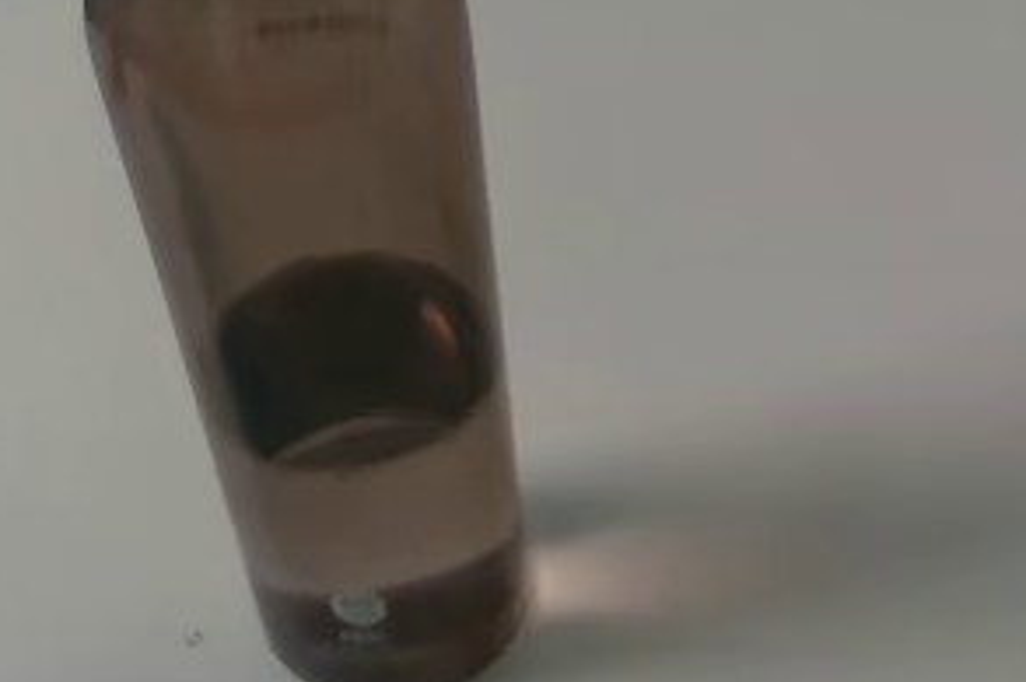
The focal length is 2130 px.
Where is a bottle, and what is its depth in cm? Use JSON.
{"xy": [278, 12], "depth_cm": 28.6}
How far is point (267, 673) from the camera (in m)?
0.413
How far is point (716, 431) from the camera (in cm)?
44.9
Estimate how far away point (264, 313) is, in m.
0.327
